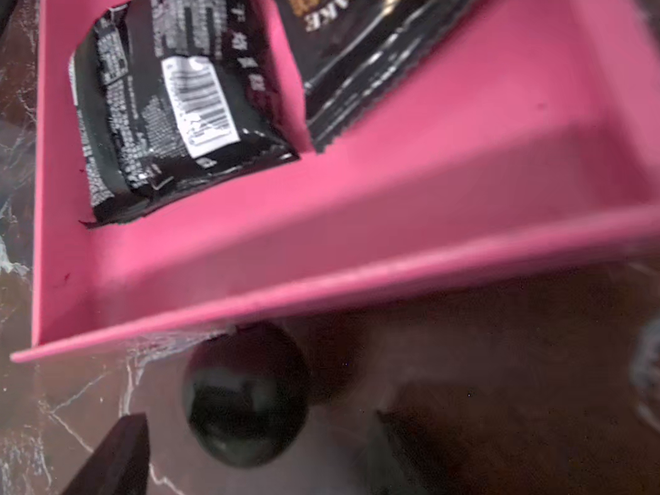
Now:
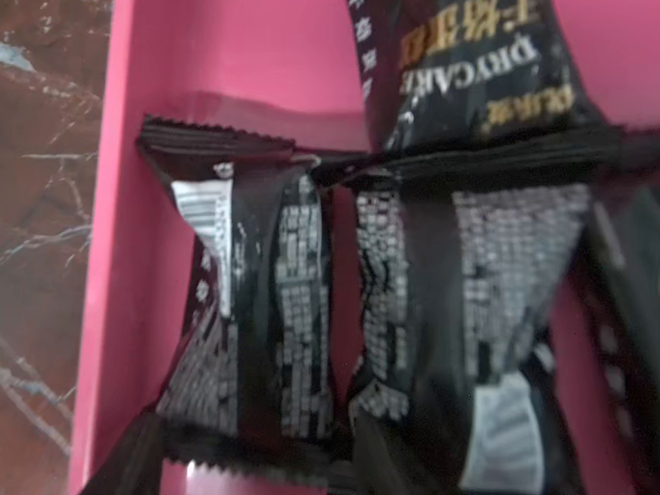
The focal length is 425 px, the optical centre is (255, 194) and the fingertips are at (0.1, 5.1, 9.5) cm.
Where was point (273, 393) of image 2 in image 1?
[112, 147]
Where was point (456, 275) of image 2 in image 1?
[150, 9]
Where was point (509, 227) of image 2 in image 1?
out of view
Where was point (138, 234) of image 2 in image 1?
[57, 128]
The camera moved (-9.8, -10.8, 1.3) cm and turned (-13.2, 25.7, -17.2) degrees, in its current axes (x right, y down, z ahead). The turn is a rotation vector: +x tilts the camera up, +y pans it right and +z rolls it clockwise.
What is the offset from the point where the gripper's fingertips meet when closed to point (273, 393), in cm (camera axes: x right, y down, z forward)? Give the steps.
Same point in image 1: (112, 147)
Lens distortion: small
Corrected for the turn = (112, 147) rotated by (13.2, -25.7, 17.2) degrees = (-131, -85)
Shift in y = -85 - 393 = -478 px
Pixels from centre = -85 - 194 = -279 px
Depth = (focal length × move down - pixels from centre × move ahead) / shift = (425 × (-10.8) - (-279) × 1.3) / (-478) = (-4590 - (-362.7)) / (-478) = -4227.3 / (-478) = 8.8 cm
Right of the camera ≈ 0.4 cm
Down from the camera ≈ 3.9 cm
From the fingertips = (right, down, depth) - fingertips = (0.4, 3.9, 8.8) - (0.1, 5.1, 9.5) = (0.3, -1.2, -0.7) cm
Would the fingertips close on that exact spot? maybe
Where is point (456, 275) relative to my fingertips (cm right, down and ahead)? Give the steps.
Same point in image 1: (150, 9)
Lens distortion: small
Corrected for the turn = (150, 9) rotated by (13.2, -25.7, 17.2) degrees = (-23, -260)
Shift in y = -260 - 275 = -535 px
Pixels from centre = -260 - 194 = -454 px
Depth = (focal length × move down - pixels from centre × move ahead) / shift = (425 × (-10.8) - (-454) × 1.3) / (-535) = (-4590 - (-590.2)) / (-535) = -3999.8 / (-535) = 7.5 cm
Right of the camera = (x - centre x) × depth / focal length = (456 - 255) × 7.5 / 425 = 3.5 cm
Down from the camera = (y - centre y) × depth / focal length = (275 - 194) × 7.5 / 425 = 1.4 cm
From the fingertips = (right, down, depth) - fingertips = (3.5, 1.4, 7.5) - (0.1, 5.1, 9.5) = (3.4, -3.7, -2.0) cm
Would the fingertips close on that exact spot? no
